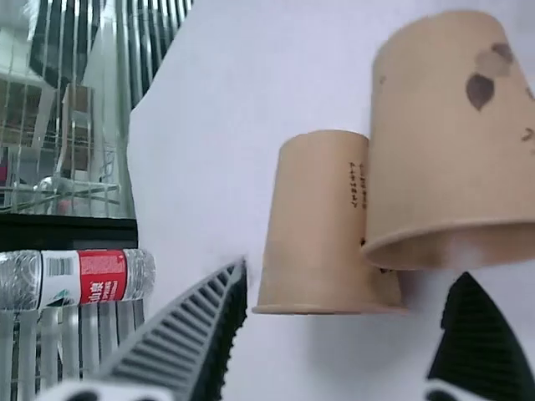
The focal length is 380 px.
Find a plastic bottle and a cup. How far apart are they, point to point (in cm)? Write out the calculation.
Plastic bottle: pixel (38, 279), depth ≈ 39.2 cm
Cup: pixel (316, 271), depth ≈ 15.6 cm
Offset in the image plane ≈ 26.3 cm
Depth offset = 39.2 - 15.6 = 23.6 cm
Straight-line distance = √(offset in the image plane² + depth offset²) = √(26.3² + 23.6²) = 35.3 cm
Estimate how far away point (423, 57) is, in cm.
13.5
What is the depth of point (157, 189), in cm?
50.3
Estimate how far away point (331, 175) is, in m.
0.174
